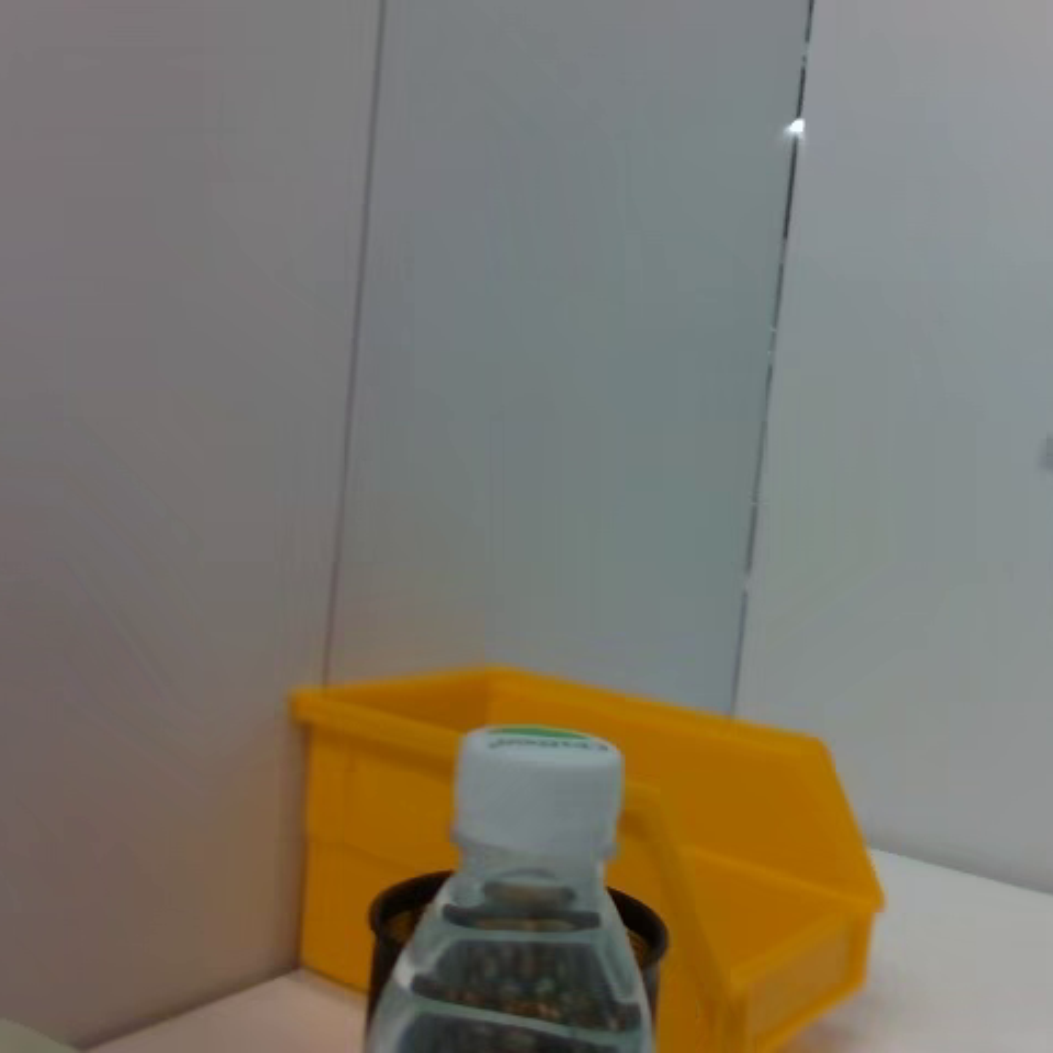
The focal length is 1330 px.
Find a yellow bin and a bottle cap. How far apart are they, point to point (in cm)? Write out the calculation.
Yellow bin: pixel (740, 834), depth ≈ 59.2 cm
Bottle cap: pixel (534, 788), depth ≈ 23.7 cm
Difference across the image ≈ 11.3 cm
Depth difference = 59.2 − 23.7 = 35.5 cm
Distance = √(difference across the image² + depth difference²) = √(11.3² + 35.5²) = 37.3 cm
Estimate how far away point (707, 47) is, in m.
0.788
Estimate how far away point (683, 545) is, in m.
0.833
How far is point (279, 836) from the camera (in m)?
0.558
